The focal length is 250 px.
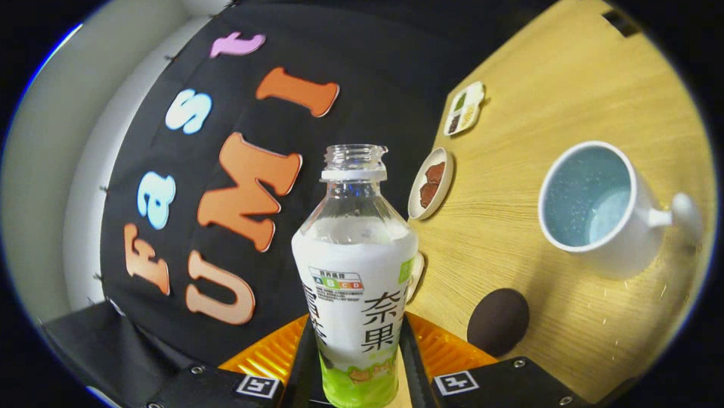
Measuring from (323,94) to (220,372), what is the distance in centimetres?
89.0

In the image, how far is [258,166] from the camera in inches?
29.39

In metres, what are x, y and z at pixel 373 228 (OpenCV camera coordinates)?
(0.005, 0.011, 0.098)

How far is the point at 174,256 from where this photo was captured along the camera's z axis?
708mm

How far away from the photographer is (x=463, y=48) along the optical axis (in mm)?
823

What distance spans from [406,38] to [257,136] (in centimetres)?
77.3

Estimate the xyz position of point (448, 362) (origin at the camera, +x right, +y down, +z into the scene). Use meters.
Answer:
(0.039, 0.081, 0.084)

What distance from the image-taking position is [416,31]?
0.812 meters

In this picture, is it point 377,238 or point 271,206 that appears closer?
point 377,238

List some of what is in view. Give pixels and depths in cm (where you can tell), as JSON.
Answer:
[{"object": "plain white wall", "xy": [57, 157]}, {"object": "light wood-grain bench", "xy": [548, 104]}, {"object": "black cloth wall", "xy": [359, 28], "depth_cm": 81.0}]

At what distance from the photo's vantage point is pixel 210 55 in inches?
31.43

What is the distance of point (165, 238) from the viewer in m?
0.710

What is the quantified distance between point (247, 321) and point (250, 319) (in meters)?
0.019

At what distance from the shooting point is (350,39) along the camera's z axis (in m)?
0.805

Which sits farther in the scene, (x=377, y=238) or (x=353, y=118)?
(x=353, y=118)

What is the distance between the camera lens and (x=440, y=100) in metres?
0.820

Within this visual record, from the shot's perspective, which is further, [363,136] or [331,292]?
[363,136]

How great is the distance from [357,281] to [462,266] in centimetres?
28.0
